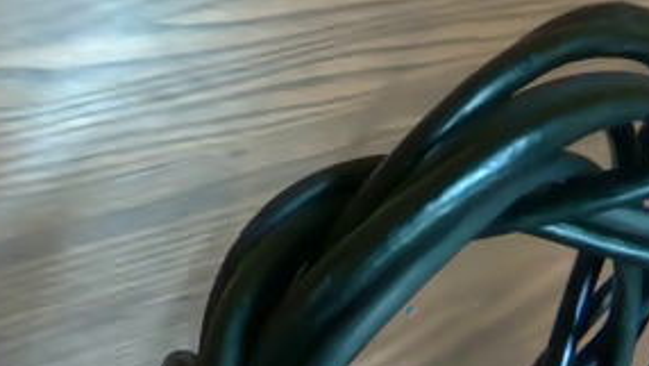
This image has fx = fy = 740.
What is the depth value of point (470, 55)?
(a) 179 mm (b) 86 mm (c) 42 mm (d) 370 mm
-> (d)
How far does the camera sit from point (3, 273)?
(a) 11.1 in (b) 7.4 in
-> (a)
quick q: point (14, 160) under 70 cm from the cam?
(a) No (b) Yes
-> (b)
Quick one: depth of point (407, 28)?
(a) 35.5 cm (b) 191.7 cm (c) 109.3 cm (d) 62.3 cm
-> (a)
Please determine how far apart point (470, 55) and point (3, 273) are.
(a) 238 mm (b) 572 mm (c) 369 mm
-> (a)
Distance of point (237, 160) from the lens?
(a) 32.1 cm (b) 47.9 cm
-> (a)
